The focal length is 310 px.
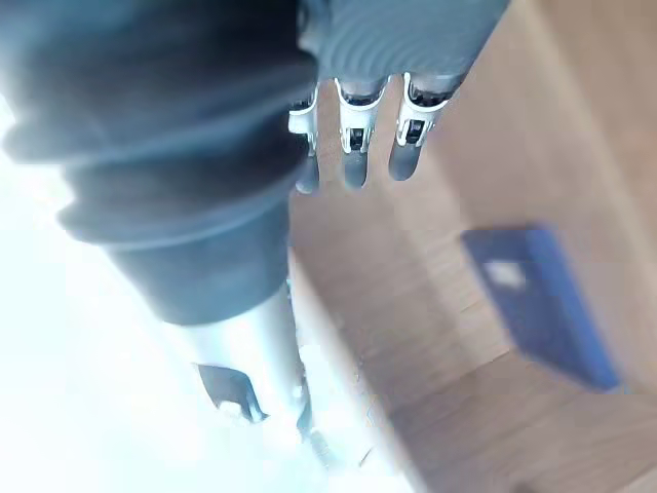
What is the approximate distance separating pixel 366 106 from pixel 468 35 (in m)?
0.054

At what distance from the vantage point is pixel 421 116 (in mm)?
124

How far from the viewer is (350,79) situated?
76 mm

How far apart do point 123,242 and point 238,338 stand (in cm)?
4.5

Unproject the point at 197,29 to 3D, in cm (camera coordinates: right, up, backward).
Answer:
(-1.8, 3.3, -4.6)

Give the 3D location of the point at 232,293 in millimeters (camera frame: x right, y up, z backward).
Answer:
(-22, -9, -79)

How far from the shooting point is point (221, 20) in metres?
0.048

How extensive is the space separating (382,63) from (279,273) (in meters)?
0.058

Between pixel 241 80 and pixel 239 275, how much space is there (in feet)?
0.135

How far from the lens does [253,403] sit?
132 millimetres

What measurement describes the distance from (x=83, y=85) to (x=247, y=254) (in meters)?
0.039

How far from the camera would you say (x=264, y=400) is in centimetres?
13.3

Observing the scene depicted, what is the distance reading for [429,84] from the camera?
102mm

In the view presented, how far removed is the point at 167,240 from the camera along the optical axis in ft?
0.205

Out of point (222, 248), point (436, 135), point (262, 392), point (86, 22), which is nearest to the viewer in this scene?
point (86, 22)

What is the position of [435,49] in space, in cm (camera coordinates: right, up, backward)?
(3.1, 5.4, -8.2)

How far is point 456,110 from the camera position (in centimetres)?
48.3

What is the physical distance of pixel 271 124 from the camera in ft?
0.200

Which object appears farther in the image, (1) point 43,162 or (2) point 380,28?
(2) point 380,28

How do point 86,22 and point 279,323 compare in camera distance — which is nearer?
point 86,22

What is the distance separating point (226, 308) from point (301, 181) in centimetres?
11.3

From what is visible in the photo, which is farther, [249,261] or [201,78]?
[249,261]

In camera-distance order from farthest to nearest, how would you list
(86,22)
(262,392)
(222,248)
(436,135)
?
(436,135) → (262,392) → (222,248) → (86,22)
